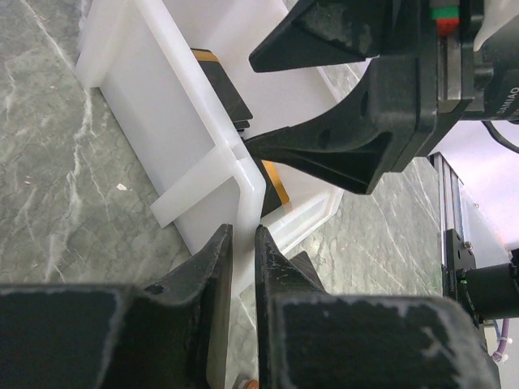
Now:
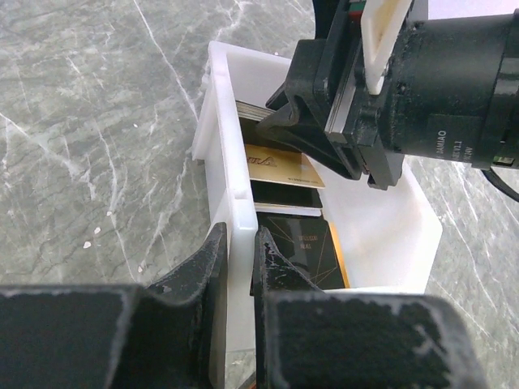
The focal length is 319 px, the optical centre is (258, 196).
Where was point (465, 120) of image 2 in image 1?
moved
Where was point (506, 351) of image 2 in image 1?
hidden
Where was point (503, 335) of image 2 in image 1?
[413, 285]
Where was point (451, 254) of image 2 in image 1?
[370, 219]
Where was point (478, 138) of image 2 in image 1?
moved
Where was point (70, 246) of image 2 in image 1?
out of view
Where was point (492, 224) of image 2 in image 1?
[393, 184]
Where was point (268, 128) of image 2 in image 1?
moved
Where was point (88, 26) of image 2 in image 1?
out of view
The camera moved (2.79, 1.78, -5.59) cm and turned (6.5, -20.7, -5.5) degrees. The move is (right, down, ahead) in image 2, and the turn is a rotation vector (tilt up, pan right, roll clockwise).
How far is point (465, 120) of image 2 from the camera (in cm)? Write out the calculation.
Same point in image 1: it moved, so can't triangulate
Depth: about 11.3 cm
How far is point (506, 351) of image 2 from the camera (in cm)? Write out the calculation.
Same point in image 1: hidden, so can't triangulate
Depth: about 30.1 cm
